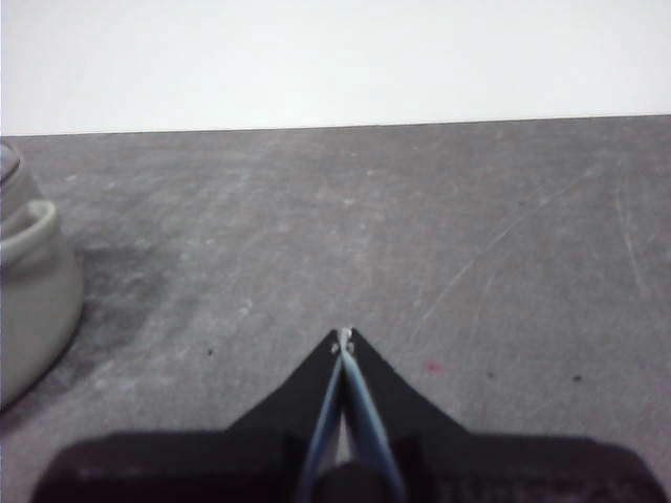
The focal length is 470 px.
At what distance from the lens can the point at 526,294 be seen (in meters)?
0.368

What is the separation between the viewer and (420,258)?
42.4 cm

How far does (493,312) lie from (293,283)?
166mm

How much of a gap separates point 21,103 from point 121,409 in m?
0.774

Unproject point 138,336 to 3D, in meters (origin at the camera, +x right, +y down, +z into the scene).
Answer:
(-0.158, 0.067, 0.366)

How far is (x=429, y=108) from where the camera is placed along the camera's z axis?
0.738 m

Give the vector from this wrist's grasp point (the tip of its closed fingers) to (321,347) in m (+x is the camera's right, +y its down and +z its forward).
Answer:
(-0.005, -0.002, -0.019)

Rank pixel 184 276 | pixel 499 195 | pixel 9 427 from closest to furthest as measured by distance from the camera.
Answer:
pixel 9 427 → pixel 184 276 → pixel 499 195

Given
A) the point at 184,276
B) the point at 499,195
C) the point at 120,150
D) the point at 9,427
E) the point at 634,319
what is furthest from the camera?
the point at 120,150

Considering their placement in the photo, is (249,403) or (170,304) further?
(170,304)

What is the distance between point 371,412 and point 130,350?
0.316 meters

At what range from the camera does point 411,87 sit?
2.380 feet

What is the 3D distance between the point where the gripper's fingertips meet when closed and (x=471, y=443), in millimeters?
79

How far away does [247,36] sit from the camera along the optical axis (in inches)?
28.43

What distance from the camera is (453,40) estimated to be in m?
0.683

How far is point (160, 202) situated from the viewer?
570 millimetres

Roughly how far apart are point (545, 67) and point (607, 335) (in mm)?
494

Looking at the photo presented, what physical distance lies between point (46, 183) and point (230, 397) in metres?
0.512

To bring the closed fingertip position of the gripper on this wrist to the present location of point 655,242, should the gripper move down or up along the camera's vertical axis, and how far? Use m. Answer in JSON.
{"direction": "up", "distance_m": 0.032}

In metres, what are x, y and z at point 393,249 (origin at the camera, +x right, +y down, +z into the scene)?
(0.046, 0.000, 0.440)

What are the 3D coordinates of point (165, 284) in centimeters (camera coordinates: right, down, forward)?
(-15.9, 3.1, 42.2)

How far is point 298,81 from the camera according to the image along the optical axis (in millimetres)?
746

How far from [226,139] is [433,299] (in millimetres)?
508

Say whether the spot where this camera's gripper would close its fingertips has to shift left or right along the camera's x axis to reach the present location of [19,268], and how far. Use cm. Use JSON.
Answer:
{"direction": "left", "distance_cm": 19.3}

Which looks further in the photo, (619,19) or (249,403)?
(619,19)

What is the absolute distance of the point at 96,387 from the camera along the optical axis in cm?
32.5

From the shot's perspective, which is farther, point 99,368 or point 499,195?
point 499,195
